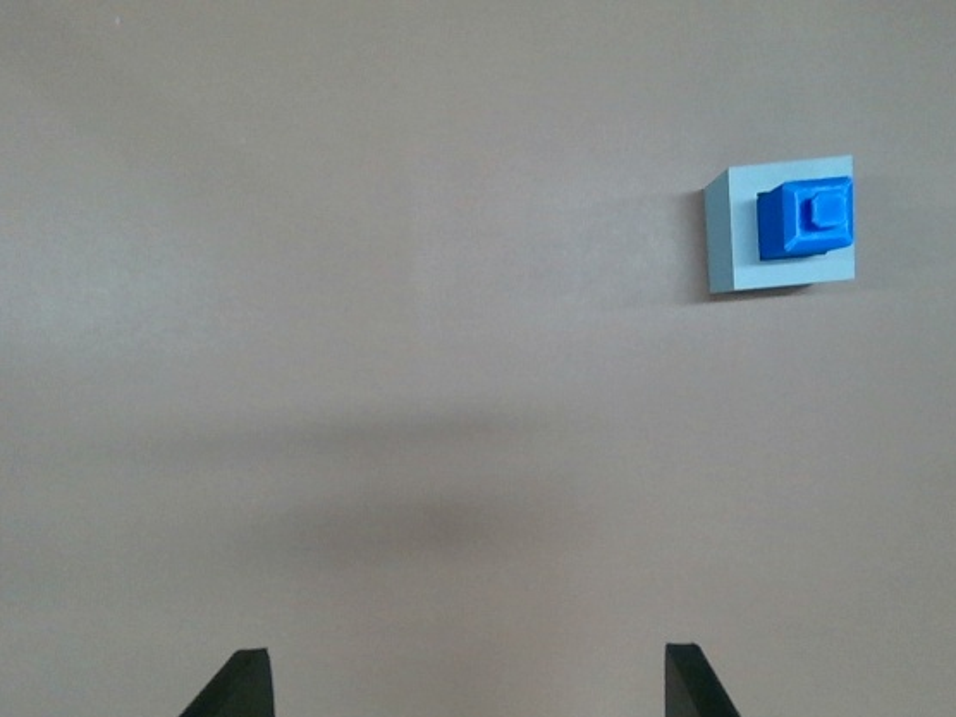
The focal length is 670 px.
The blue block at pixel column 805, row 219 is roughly 64 millimetres across.
